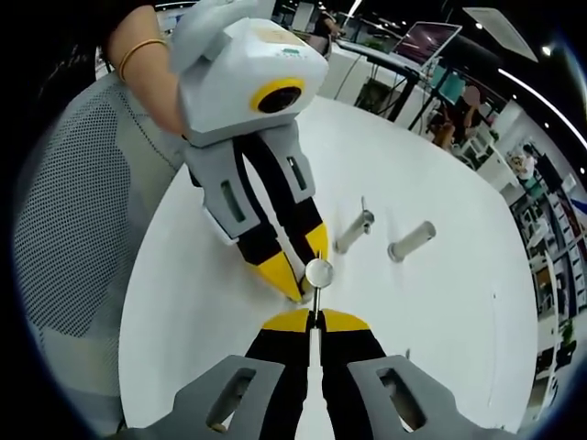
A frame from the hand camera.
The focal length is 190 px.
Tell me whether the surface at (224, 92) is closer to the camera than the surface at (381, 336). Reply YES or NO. YES
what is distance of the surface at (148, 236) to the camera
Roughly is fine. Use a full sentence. The surface at (148, 236) lies at roughly 6 inches from the camera.
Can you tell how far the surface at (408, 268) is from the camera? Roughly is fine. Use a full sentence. Judging by eye, the surface at (408, 268) is 9 inches from the camera.
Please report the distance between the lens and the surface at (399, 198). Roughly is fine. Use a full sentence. The distance between the lens and the surface at (399, 198) is 11 inches.
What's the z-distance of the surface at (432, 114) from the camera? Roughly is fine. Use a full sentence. The distance from the camera to the surface at (432, 114) is 62 inches.
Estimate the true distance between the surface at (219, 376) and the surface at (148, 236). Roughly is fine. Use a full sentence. The actual distance between the surface at (219, 376) and the surface at (148, 236) is close to 7 inches.
